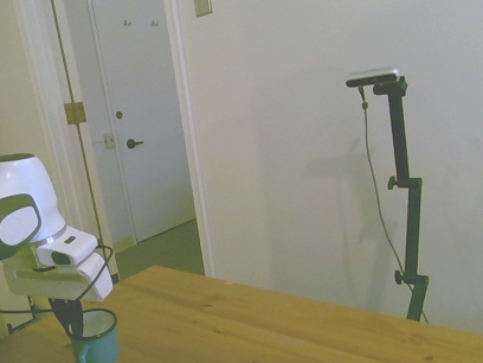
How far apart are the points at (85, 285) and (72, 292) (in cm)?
3.6
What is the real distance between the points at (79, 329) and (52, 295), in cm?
8.6
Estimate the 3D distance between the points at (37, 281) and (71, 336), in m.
0.123
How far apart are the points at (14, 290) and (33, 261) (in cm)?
12.7
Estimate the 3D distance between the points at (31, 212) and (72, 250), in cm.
9.0
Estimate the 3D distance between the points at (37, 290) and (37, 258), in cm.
9.9
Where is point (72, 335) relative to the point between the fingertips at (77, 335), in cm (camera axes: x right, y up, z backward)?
-0.5, 0.3, 1.0
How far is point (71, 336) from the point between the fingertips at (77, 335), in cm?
1.2
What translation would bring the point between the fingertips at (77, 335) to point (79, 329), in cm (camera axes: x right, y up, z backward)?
0.8, 1.4, 1.1
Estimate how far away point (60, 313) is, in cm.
83.0
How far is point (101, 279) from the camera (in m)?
0.762
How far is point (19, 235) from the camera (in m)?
0.663
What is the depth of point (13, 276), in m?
0.818
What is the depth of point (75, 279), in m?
0.769
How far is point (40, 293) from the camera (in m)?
0.812
